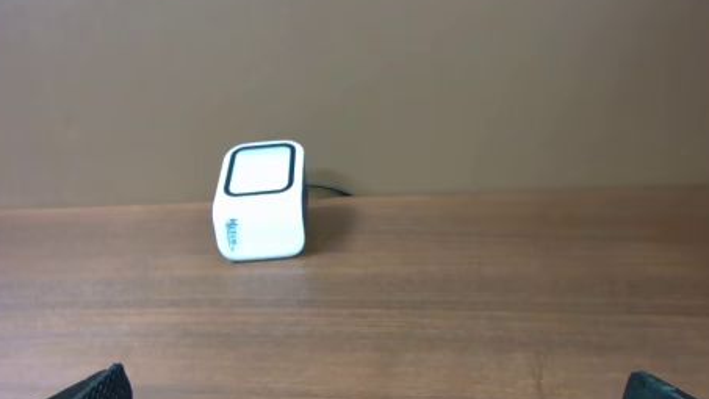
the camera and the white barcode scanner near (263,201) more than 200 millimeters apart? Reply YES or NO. YES
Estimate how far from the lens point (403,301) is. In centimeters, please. approximately 43.5 centimeters
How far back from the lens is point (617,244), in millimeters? approximately 481 millimeters
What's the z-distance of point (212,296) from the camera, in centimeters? approximately 47.3 centimeters
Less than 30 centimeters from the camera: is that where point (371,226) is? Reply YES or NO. NO
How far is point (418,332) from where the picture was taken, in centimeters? approximately 39.6 centimeters
